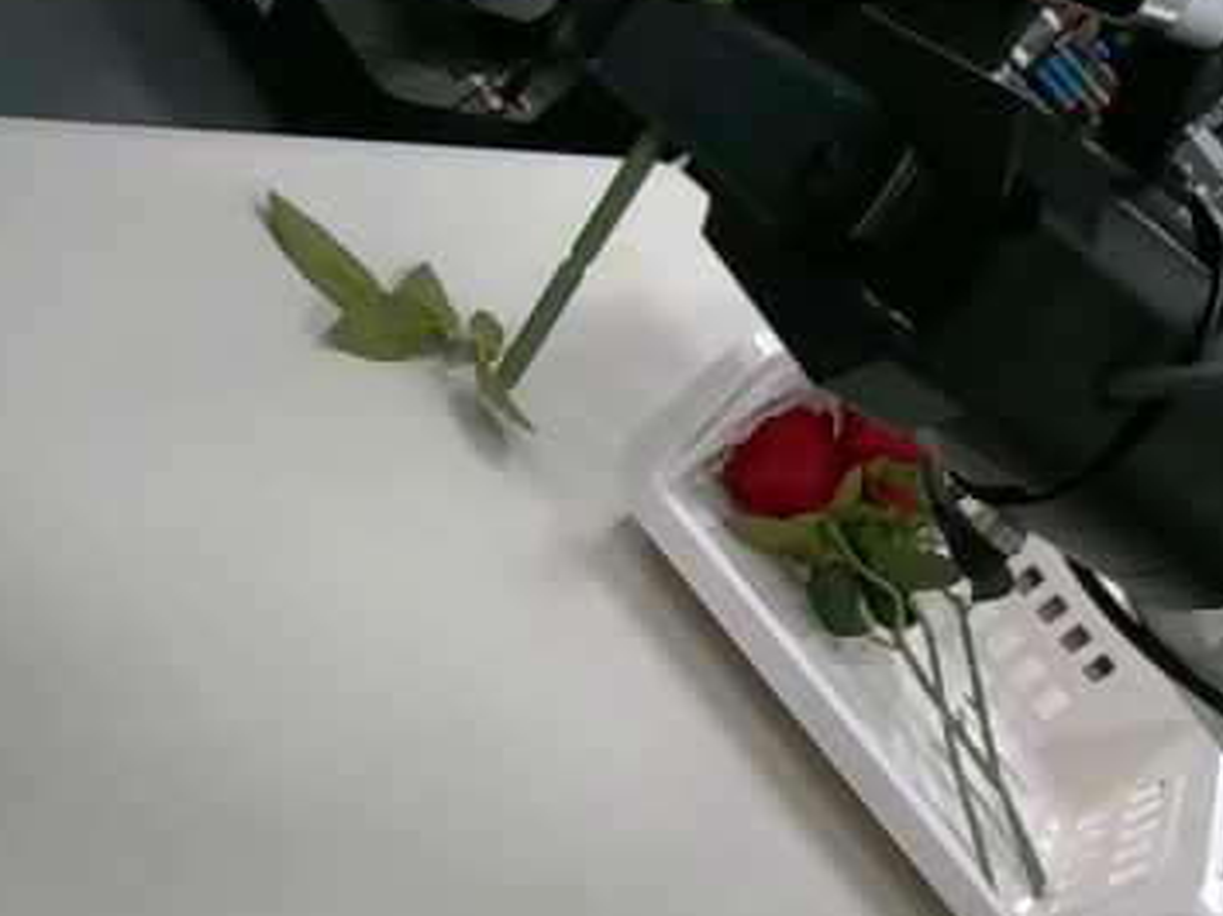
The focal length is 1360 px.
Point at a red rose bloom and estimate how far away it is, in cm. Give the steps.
Location: (790, 456)
Opposite edges: (723, 480), (840, 451)
Apparent size = sqrt((840 - 723)^2 + (480 - 451)^2) = 121 px
True size: about 7.0 cm
Distance from the camera = focal length * true size / apparent size = 1360 * 7.0 / 121 = 78.7 cm
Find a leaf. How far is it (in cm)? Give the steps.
Location: (325, 266)
Opposite edges: (269, 205), (364, 300)
Apparent size = sqrt((364 - 269)^2 + (300 - 205)^2) = 134 px
True size: about 6.2 cm
Distance from the camera = focal length * true size / apparent size = 1360 * 6.2 / 134 = 62.9 cm
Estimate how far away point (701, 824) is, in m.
0.603
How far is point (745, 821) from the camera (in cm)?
62.9
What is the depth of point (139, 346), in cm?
52.5
